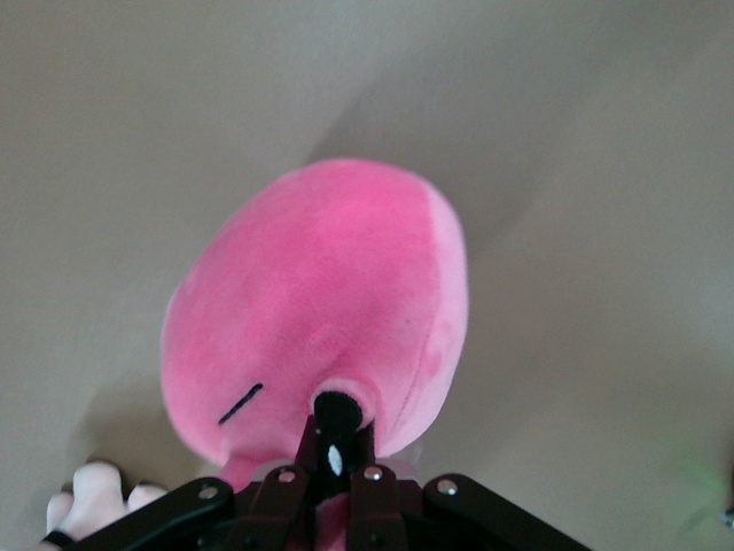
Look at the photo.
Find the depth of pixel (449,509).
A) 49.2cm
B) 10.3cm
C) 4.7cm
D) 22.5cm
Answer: B
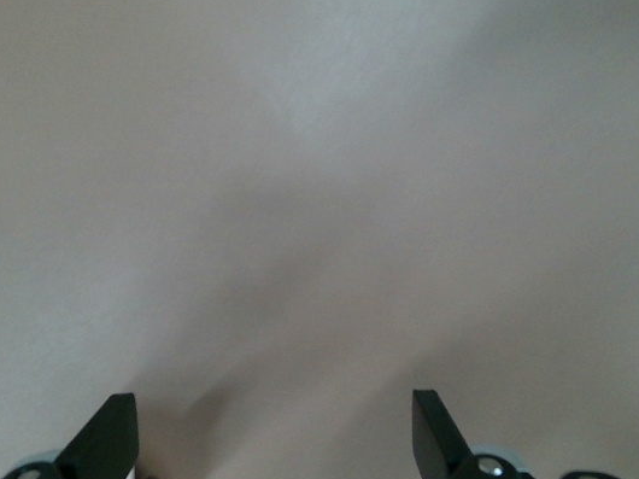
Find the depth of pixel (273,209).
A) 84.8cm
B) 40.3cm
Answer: B
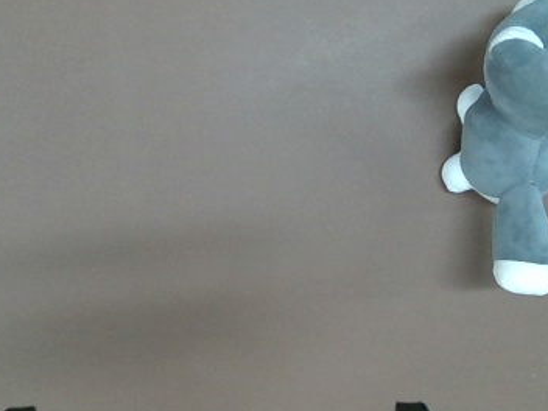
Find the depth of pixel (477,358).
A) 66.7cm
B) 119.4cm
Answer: A
